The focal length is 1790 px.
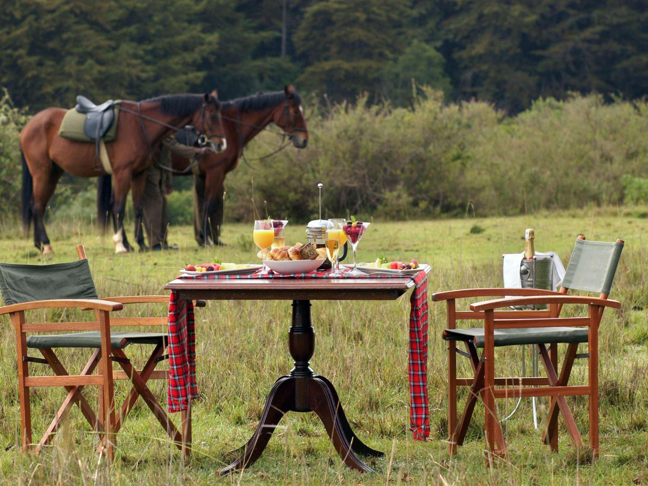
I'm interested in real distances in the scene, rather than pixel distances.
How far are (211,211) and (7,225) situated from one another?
7.07 m

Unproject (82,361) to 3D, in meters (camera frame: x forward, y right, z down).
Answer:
(10.76, -1.46, 0.72)

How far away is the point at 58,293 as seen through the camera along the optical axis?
8.57m

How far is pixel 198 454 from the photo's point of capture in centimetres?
789

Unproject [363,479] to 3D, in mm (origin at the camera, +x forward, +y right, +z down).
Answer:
(7161, 157, 946)

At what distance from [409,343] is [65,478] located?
3.17 metres

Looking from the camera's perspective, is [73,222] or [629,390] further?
[73,222]

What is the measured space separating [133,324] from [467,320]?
468cm

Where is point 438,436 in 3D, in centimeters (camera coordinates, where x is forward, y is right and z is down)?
(857, 55, 93)

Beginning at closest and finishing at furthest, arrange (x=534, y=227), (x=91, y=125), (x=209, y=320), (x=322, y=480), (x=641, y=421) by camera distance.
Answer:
(x=322, y=480), (x=641, y=421), (x=209, y=320), (x=91, y=125), (x=534, y=227)

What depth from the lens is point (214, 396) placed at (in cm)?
972

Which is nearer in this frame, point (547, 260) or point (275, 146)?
point (547, 260)

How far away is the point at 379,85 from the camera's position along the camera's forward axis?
72.1 meters

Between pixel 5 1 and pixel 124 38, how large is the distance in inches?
260

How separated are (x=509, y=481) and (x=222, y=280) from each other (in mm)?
1730

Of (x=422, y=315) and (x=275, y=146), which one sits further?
(x=275, y=146)

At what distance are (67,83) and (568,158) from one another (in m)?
23.1

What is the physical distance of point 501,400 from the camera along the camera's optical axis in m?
9.63

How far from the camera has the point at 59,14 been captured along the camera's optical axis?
5926 centimetres

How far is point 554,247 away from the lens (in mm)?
21799

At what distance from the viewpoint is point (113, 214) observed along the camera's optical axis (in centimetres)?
2220

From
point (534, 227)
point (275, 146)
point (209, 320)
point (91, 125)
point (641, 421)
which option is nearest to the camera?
point (641, 421)

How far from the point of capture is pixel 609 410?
9001 mm
